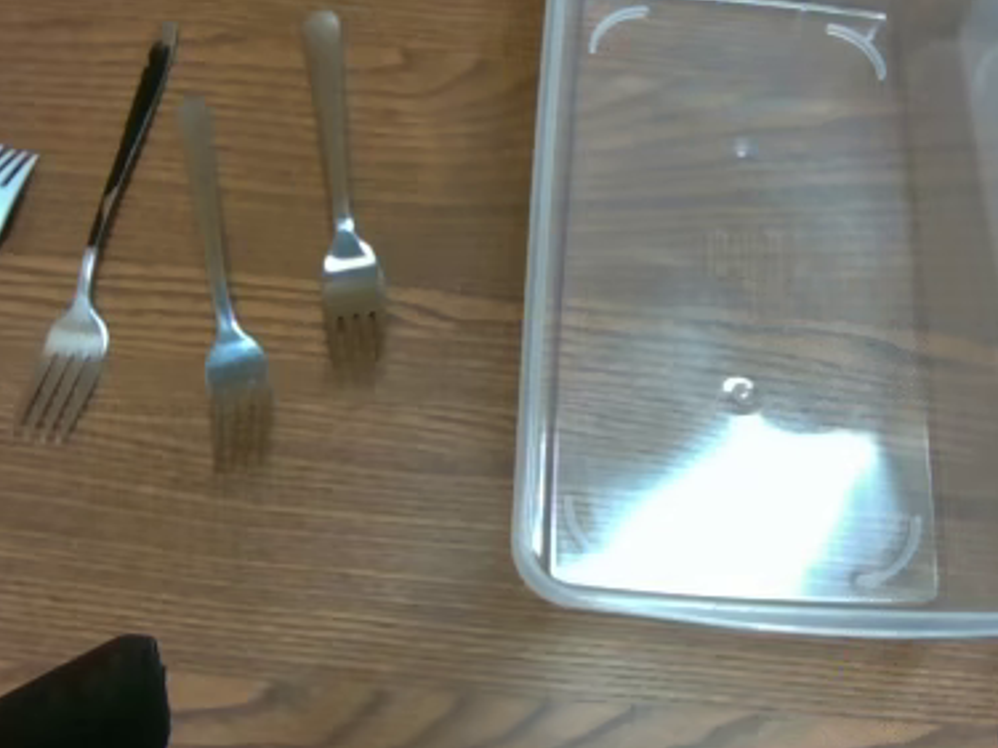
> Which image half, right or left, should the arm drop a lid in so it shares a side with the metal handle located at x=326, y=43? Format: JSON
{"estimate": "left"}
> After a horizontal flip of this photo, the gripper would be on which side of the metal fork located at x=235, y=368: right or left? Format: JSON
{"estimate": "left"}
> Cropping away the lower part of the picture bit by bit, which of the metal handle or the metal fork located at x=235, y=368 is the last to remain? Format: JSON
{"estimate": "the metal handle"}
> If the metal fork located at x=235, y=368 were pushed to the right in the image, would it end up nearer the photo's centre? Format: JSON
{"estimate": "yes"}
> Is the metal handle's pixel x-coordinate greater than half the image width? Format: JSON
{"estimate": "no"}
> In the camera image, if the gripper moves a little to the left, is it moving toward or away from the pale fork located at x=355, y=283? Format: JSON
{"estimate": "toward"}
